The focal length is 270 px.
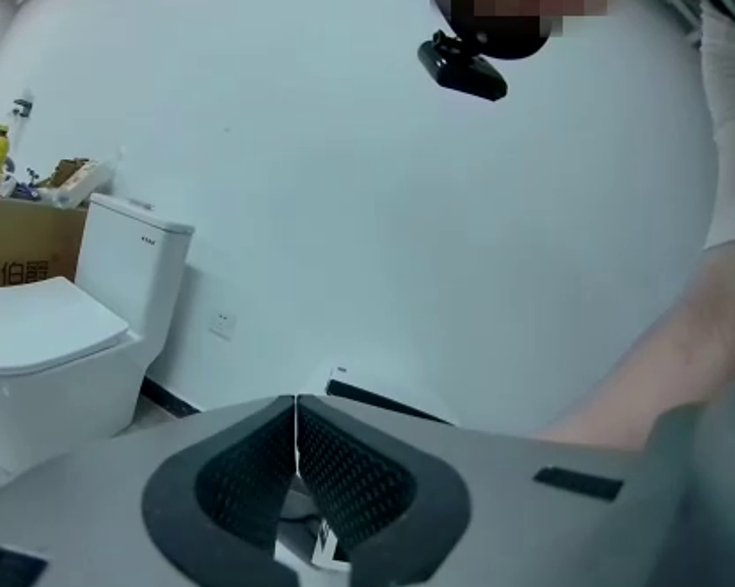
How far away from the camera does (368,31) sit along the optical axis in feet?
2.013

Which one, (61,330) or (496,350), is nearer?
(61,330)

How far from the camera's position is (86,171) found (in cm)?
52.8

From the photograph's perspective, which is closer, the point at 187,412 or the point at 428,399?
the point at 428,399

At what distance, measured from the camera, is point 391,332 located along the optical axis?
28.95 inches

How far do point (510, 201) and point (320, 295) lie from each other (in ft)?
1.888

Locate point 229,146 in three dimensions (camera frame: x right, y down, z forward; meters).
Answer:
(-0.393, -0.445, 0.655)

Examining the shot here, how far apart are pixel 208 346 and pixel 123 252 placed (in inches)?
15.26

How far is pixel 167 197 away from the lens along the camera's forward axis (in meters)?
0.670

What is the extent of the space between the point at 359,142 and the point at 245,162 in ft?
1.092

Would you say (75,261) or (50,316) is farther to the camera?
(75,261)

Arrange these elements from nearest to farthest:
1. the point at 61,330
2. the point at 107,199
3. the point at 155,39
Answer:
the point at 61,330 → the point at 107,199 → the point at 155,39

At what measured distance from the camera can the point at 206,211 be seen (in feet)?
2.233

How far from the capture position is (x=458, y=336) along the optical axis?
0.739m

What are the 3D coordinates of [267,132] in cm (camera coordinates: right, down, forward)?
(-27.1, -47.1, 65.3)

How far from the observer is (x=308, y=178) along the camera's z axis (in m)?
0.676

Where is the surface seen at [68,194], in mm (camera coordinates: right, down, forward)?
(-876, -293, 450)

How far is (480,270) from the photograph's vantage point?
2.352 ft

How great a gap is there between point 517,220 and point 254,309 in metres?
0.770

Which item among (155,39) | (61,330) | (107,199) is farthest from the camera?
(155,39)

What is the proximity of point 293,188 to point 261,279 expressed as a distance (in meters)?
0.272

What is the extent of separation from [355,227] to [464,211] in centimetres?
28.9

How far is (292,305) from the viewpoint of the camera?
0.722 metres
